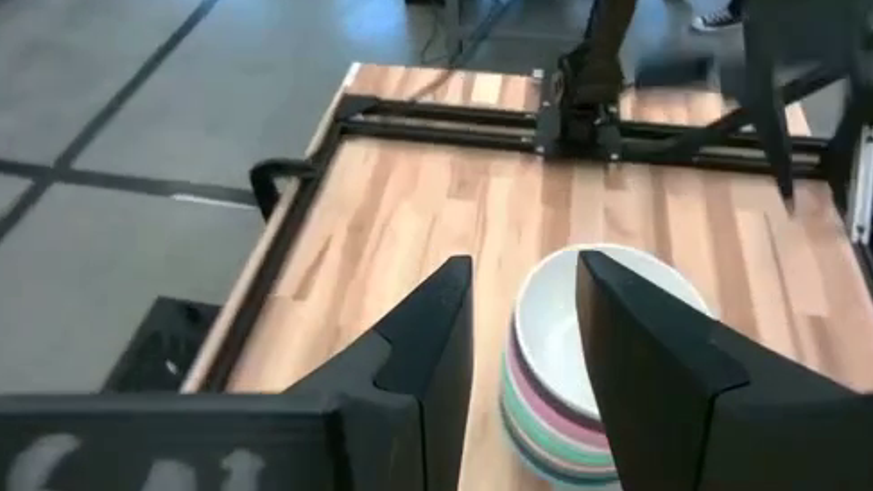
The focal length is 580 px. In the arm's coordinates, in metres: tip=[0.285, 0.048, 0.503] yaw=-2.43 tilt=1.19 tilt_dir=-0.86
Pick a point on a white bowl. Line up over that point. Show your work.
White bowl: pixel (547, 334)
Going straight down, the gripper lands: below the image
Gap right in the image ≈ 0.045 m
Gap up in the image ≈ 0.179 m
Image right, in the arm's axes = (cos(yaw), sin(yaw)) = (cos(-2.43), sin(-2.43)) = (-0.757, -0.653)
Image up, in the arm's axes = (-sin(yaw), cos(yaw)) = (0.653, -0.757)
Move = gap right × image right + gap up × image up = 0.045 × (-0.757, -0.653) + 0.179 × (0.653, -0.757) = (0.083, -0.165) m
Goal = tip + move = (0.285, 0.048) + (0.083, -0.165) = (0.368, -0.117) m
Distance to move = √(0.083² + (-0.165)²) = 0.185 m
Already lined up (within 0.02 m)? 0.185 ≥ 0.02, so no
